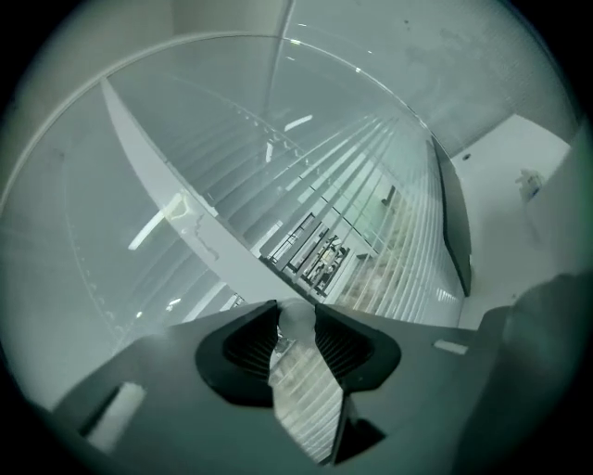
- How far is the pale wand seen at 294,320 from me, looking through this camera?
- 10.8cm.
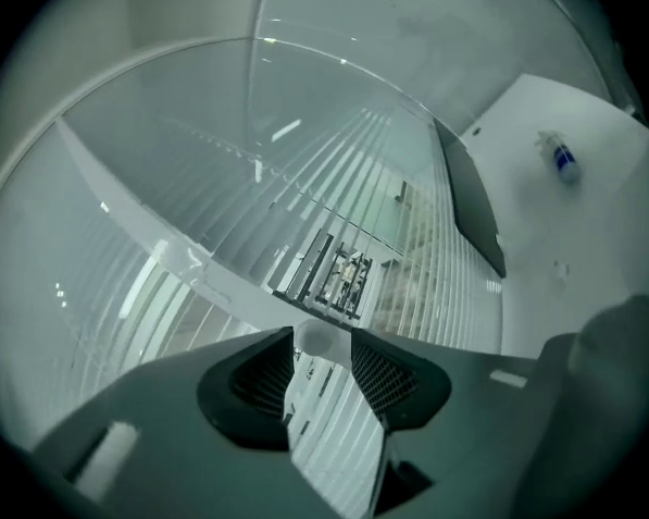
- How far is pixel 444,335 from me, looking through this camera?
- 16.9cm.
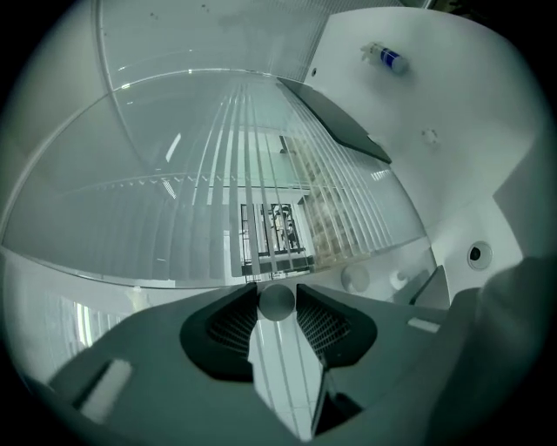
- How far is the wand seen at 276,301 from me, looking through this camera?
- 9.2cm.
